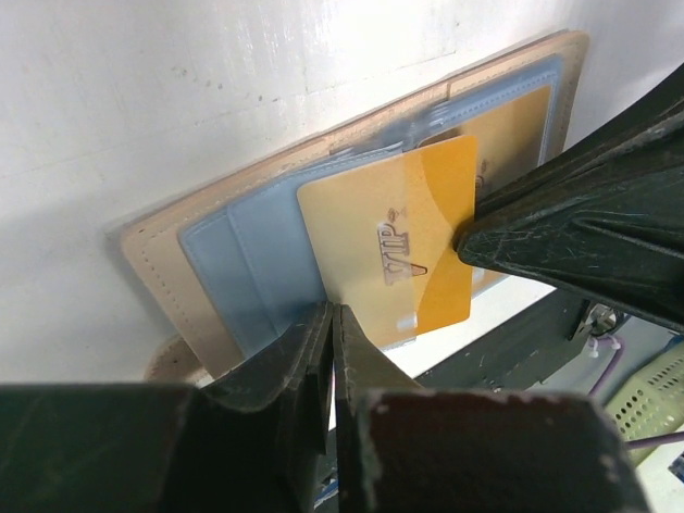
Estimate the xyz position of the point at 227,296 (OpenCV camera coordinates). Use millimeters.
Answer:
(-33, 11, 122)

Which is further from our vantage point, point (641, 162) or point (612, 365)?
point (612, 365)

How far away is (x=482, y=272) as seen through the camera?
0.186 meters

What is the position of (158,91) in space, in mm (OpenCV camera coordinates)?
(-38, -34, 89)

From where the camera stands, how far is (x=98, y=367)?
118 mm

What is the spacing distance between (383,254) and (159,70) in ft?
0.271

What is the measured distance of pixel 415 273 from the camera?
5.89 inches

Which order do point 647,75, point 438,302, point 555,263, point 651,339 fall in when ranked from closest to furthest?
point 555,263
point 438,302
point 647,75
point 651,339

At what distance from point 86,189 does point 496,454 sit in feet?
0.310

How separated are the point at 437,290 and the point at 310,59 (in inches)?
3.65

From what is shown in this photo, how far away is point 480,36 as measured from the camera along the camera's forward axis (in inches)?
4.97

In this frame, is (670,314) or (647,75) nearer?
(670,314)

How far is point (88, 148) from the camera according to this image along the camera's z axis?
8.7 centimetres

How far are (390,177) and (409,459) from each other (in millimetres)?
102

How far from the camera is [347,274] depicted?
13.9 cm

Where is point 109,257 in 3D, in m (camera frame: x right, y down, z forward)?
(-0.056, 0.000, 0.102)

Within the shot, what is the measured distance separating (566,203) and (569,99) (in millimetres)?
61

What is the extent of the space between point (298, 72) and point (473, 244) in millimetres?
76

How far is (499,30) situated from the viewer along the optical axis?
0.129 metres

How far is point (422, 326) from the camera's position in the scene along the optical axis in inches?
6.63

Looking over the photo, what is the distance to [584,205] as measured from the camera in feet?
0.403

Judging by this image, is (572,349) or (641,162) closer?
(641,162)

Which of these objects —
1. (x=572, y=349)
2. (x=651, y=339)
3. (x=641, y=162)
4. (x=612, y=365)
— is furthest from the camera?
(x=651, y=339)
